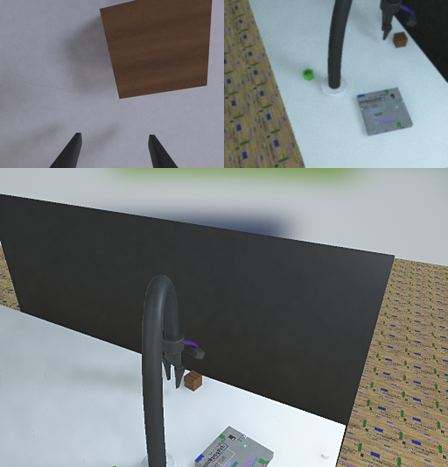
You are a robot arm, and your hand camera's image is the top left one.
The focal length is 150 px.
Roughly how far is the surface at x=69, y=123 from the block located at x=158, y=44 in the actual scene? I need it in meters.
Straight line: 0.109 m.

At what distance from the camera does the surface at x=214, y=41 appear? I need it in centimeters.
Maybe 10.1 cm.

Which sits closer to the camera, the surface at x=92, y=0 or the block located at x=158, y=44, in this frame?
I'd say the block located at x=158, y=44.

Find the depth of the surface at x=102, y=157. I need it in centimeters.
15.5 cm or so.

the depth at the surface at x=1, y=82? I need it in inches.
Around 4.8 in.

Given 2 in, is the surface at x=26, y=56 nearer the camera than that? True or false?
false

